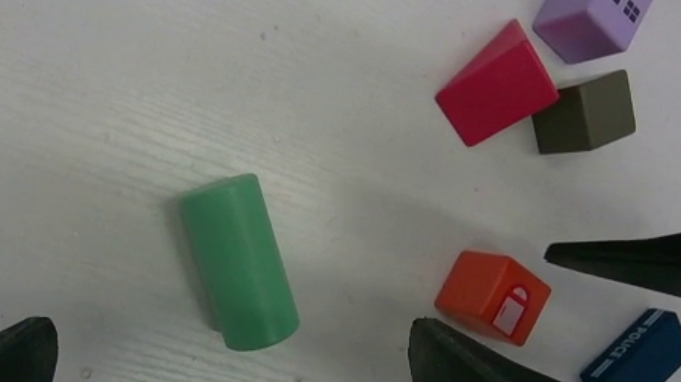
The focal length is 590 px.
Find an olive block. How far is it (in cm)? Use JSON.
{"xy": [582, 112], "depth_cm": 25.0}
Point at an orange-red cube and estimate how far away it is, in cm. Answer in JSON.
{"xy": [491, 298], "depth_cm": 23.9}
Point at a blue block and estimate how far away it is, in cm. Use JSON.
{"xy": [637, 357], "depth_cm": 29.6}
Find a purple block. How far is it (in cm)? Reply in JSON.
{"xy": [592, 9], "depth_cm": 24.4}
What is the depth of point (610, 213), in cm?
29.9
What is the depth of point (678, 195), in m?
0.32
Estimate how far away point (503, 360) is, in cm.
11.1
